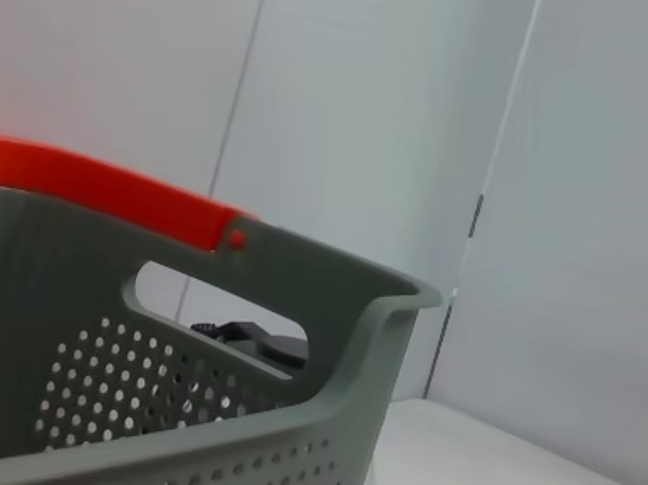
[request] From where this photo was taken, how far away is the point at x=214, y=433? In inches, please.
[reply] 11.5 inches
[request] distance from camera to the point at x=71, y=69? In inches, please.
[reply] 21.7 inches
[request] Can you tell how far the point at x=24, y=255 is from the camera? In inches, please.
[reply] 20.8 inches
[request] The point at x=281, y=200 is how far from the camera? In inches, please.
[reply] 29.0 inches
[request] what is distance of the point at x=583, y=272 to the camera
In inches, please.
[reply] 37.3 inches
[request] The point at x=417, y=413 is it farther from camera than the point at x=358, y=301? (Y/N)
[reply] Y
